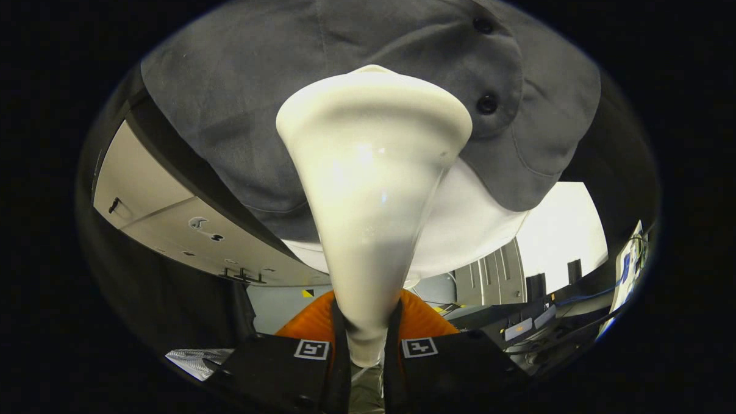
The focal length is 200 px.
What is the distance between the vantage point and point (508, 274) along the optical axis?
44.2cm

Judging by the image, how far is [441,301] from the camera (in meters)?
0.95

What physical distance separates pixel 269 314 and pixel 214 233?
1.14m

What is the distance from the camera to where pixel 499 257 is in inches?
20.24

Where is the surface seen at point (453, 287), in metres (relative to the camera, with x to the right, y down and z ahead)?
(0.497, 0.537, 0.968)

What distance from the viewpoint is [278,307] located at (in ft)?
3.40

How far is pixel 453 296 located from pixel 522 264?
70.3 centimetres

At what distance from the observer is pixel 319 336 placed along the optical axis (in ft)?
0.22

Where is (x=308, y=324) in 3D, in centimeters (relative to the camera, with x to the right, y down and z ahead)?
(-2.9, 6.6, 7.6)

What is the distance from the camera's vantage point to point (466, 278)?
79.9 centimetres

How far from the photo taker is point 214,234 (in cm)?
27.2

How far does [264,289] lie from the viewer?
1.09m

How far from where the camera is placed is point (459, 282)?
2.928 ft

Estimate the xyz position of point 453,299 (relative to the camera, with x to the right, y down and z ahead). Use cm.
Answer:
(49.5, 61.1, 93.3)

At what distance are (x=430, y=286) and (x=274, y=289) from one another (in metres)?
1.00
